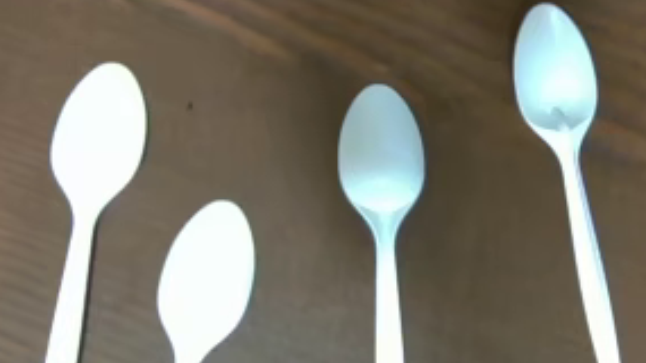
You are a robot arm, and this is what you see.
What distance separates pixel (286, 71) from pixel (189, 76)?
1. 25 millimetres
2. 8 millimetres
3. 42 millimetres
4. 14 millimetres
3
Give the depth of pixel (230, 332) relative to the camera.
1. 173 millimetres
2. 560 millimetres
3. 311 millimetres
3
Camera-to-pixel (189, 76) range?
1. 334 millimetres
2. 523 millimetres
1
